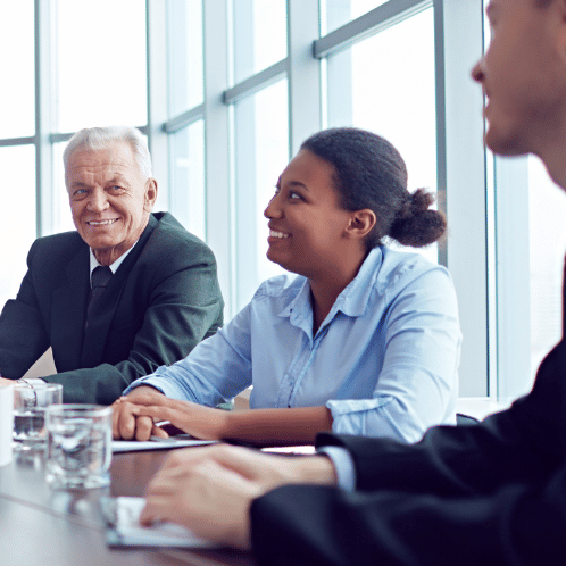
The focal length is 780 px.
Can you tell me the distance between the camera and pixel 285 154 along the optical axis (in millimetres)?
4189

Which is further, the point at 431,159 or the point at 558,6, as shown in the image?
the point at 431,159

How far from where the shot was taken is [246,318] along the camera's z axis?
1950 mm

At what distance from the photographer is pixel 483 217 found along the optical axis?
262 centimetres

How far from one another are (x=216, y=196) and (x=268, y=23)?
1.14m

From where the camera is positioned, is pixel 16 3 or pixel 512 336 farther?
pixel 16 3

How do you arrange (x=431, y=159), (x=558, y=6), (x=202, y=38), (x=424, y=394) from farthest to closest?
(x=202, y=38) → (x=431, y=159) → (x=424, y=394) → (x=558, y=6)

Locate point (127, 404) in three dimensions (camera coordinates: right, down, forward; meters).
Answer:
(-0.29, 0.23, 1.47)

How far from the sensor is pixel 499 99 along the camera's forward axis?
91cm

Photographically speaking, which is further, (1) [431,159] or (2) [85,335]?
(1) [431,159]

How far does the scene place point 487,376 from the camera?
8.55ft

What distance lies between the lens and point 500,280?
2.65m

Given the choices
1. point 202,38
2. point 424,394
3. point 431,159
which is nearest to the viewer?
point 424,394

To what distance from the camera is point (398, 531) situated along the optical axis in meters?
0.69

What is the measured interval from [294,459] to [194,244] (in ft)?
5.14

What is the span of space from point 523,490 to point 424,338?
835 millimetres

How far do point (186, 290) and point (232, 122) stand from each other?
2764 mm

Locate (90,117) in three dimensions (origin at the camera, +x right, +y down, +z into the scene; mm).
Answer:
(-1398, -1200, 5610)

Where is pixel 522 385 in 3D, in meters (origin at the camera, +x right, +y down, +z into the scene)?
(0.78, 0.33, 2.58)

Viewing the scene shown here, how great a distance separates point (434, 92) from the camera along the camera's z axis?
8.89ft

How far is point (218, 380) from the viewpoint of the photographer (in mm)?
1919

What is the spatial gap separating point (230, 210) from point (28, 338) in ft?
8.25

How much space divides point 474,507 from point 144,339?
1576mm
